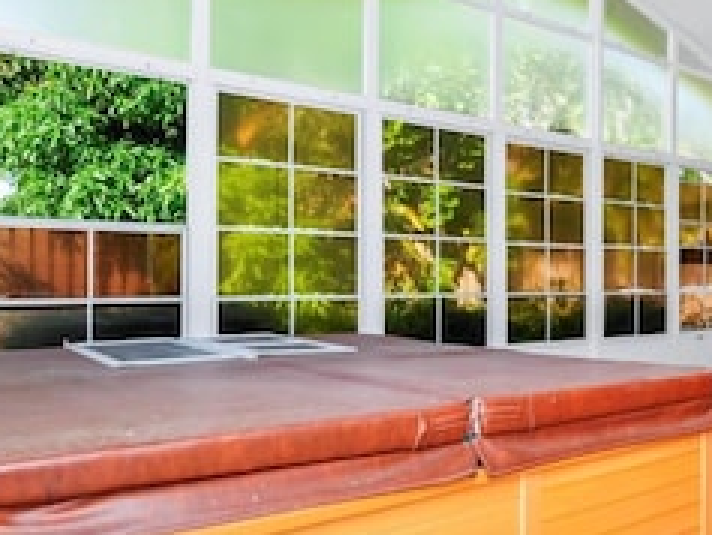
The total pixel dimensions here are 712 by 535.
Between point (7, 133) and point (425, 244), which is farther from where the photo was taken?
point (425, 244)

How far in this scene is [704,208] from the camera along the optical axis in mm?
7897

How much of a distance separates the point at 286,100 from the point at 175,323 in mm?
1516

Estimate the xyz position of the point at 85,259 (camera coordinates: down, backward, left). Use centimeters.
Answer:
(-4, -482, 135)

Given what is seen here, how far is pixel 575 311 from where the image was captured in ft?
22.5

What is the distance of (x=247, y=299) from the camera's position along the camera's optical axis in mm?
5257

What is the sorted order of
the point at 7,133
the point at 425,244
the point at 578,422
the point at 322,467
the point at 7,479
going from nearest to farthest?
the point at 7,479, the point at 322,467, the point at 578,422, the point at 7,133, the point at 425,244

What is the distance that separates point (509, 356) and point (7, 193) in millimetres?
2688

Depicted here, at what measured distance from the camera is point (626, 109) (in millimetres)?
7368

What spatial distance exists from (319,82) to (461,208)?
1385 mm

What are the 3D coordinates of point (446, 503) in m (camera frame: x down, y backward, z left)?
(0.57, -2.03, -0.23)

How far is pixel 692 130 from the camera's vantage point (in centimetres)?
786

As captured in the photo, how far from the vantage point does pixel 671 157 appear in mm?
7613

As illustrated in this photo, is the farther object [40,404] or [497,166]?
[497,166]

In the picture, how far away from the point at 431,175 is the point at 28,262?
2.63 meters

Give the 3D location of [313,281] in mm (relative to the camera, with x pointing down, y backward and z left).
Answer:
(88, -5504, 213)

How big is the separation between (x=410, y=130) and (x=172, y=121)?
1.66 m

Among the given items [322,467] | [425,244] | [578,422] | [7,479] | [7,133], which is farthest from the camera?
[425,244]

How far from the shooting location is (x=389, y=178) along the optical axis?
5843 mm

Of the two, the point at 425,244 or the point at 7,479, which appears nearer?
the point at 7,479

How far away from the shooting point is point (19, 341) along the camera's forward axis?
4.69 m

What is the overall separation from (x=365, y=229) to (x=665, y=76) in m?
3.81

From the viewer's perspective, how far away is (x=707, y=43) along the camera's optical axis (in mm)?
7658
